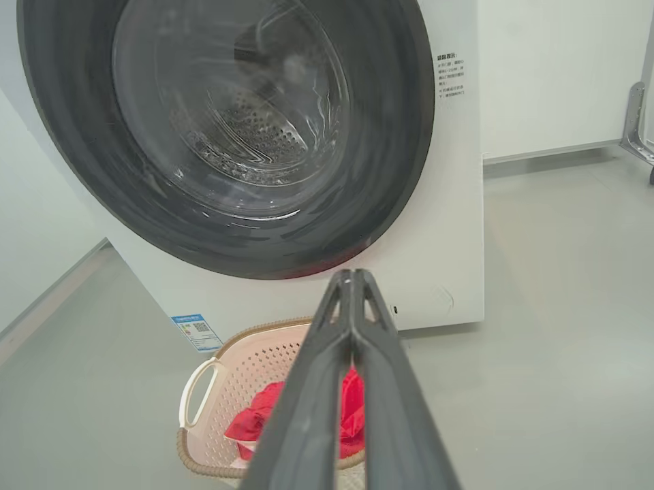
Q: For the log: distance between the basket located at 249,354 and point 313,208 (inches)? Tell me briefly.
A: The actual distance between the basket located at 249,354 and point 313,208 is close to 11.0 inches.
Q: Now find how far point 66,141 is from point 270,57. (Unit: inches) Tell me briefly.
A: The vector from point 270,57 to point 66,141 has a length of 11.6 inches.
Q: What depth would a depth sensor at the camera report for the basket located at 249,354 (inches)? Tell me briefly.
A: The estimated depth of the basket located at 249,354 from the camera is 23.0 inches.
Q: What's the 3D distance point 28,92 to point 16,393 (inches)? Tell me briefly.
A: The actual distance between point 28,92 and point 16,393 is close to 33.4 inches.
